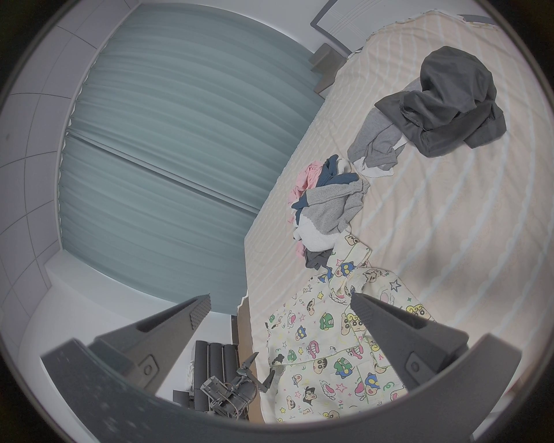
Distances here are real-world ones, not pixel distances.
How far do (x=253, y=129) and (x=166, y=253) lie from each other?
1538 millimetres

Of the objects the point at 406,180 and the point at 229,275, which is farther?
the point at 229,275

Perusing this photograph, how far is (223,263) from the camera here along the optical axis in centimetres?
162.4

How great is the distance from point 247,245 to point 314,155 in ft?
2.824

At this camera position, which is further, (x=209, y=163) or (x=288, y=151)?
(x=288, y=151)

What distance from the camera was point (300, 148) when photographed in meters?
0.990

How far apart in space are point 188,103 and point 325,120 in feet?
3.631

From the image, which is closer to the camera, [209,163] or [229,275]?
[209,163]

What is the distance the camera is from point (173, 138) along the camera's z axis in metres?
1.004

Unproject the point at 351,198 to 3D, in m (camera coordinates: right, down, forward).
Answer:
(0.218, -0.069, 0.410)

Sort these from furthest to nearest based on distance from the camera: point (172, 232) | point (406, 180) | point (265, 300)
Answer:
point (172, 232) > point (265, 300) > point (406, 180)

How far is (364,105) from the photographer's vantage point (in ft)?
1.648

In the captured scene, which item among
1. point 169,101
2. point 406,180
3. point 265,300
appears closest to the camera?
point 406,180

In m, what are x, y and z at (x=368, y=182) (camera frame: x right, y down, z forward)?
(0.274, -0.117, 0.394)

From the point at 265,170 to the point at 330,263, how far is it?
114.7cm

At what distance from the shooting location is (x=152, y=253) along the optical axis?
132.7cm

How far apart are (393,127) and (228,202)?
1289 mm

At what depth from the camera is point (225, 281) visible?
1.721 metres

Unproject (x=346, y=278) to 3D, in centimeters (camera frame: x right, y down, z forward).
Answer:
(16.1, 13.1, 31.4)

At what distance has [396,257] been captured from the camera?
0.266 meters

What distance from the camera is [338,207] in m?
0.417

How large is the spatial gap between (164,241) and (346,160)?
1711 millimetres

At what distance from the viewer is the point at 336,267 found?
355 mm
